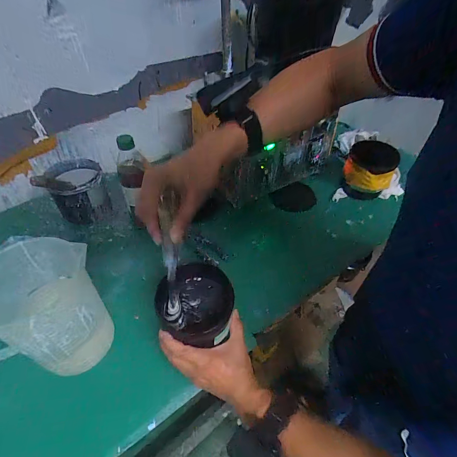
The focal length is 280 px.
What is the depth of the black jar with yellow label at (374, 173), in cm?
77.4
